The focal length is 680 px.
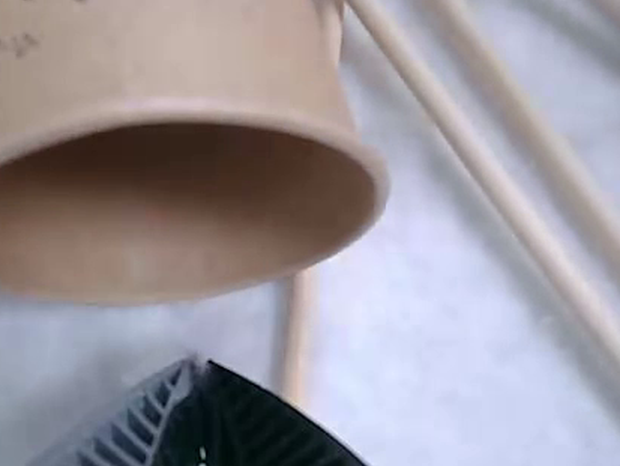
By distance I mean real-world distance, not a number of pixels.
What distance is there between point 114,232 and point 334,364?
0.054 meters

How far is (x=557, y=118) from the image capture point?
0.480ft

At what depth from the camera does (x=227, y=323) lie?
5.69 inches

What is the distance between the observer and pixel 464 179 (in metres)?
0.146

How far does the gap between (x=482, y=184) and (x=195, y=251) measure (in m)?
0.061

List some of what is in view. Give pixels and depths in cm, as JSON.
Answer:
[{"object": "chopsticks", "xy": [502, 187], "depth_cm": 14.4}]

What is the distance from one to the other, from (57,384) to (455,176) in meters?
0.097

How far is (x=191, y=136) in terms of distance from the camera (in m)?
0.147

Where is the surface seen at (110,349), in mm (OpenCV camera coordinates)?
(-44, 26, 146)

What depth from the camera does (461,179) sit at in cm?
14.6

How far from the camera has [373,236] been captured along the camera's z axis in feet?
0.477

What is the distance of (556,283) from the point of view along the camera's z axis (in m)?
0.140

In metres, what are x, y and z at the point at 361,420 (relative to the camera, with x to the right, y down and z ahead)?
(0.010, 0.038, 0.138)

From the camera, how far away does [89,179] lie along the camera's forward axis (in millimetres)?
143

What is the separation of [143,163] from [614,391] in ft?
0.345
